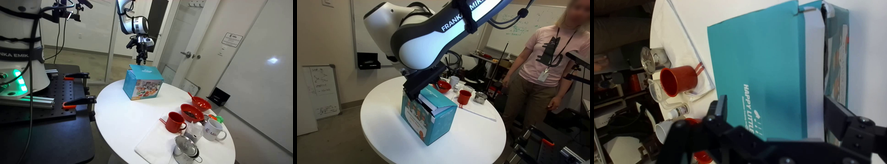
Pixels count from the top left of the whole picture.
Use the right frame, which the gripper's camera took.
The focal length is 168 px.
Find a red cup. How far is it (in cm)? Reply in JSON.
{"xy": [685, 77], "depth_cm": 50.4}
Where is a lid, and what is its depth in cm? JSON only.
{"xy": [758, 50], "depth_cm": 16.9}
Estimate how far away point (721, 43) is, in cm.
22.0
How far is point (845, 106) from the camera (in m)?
0.29
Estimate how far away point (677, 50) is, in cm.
56.5
